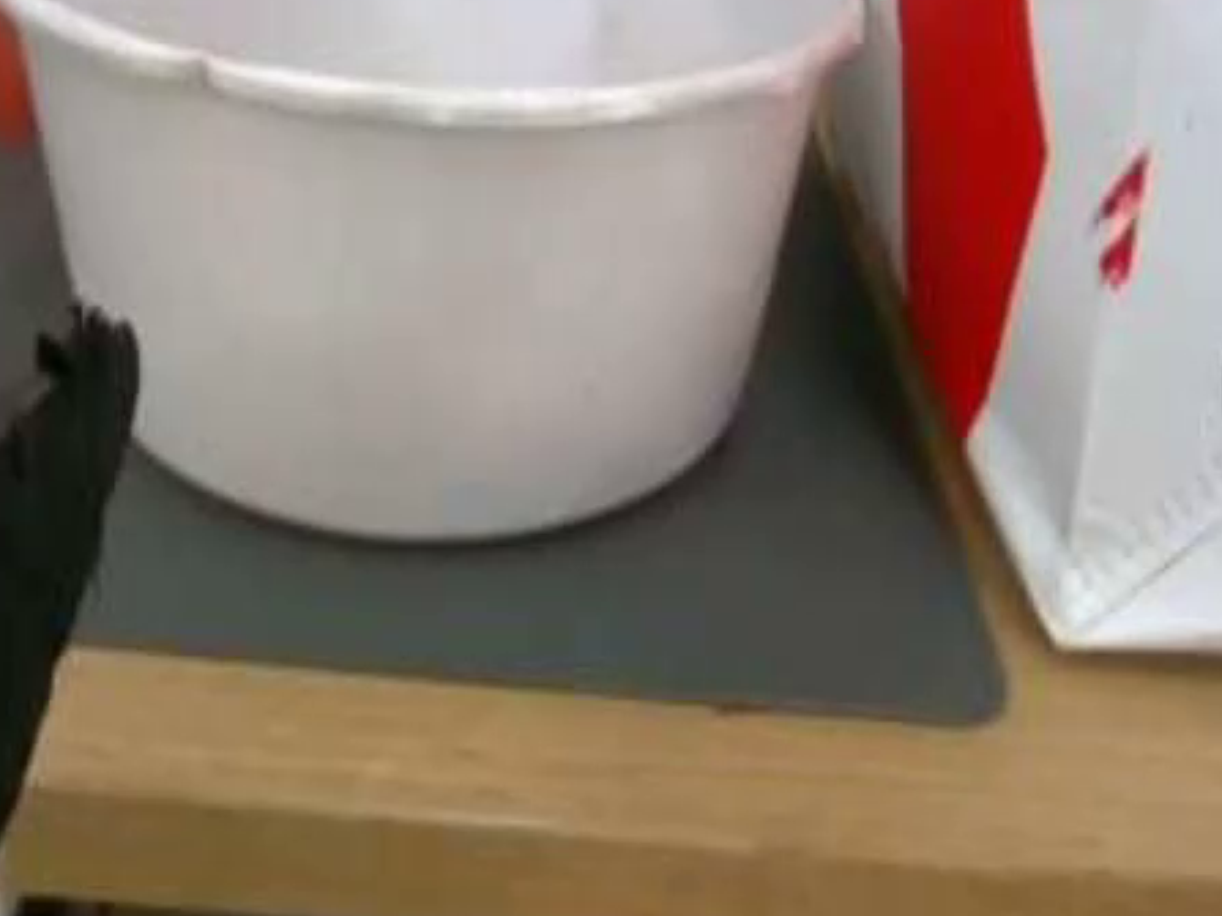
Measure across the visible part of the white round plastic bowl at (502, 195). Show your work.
Actual size ≈ 17.7 cm
Opposite edges: (46, 165), (783, 214)
Size in pixels = √((783 − 46)² + (214 − 165)²) = 739 px
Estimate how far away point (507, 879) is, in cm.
26.9
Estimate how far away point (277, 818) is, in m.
0.265
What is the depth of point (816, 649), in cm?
31.3
